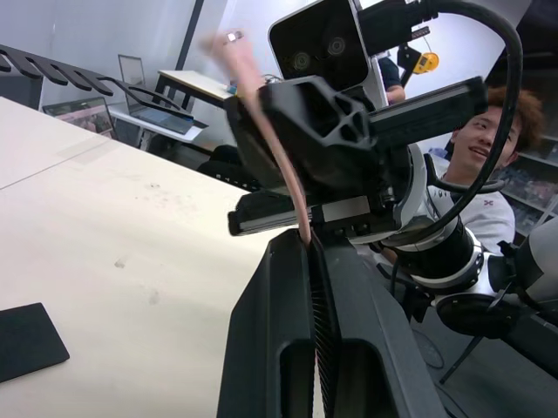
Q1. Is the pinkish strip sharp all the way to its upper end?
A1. No, its upper end is blurred

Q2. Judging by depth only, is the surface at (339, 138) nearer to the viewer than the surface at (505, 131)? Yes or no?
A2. yes

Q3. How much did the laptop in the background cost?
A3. The photo doesn't show what the laptop cost.

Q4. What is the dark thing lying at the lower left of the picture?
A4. A flat black piece with straight edges

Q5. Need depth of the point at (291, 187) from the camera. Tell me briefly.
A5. Approximately 80 mm.

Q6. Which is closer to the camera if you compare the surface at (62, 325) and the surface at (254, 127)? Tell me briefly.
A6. The surface at (254, 127) is the nearer one.

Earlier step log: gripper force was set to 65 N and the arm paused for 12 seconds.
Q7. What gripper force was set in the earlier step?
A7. The gripper force was set to 65 N.

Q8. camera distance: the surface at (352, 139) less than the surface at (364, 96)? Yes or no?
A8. yes

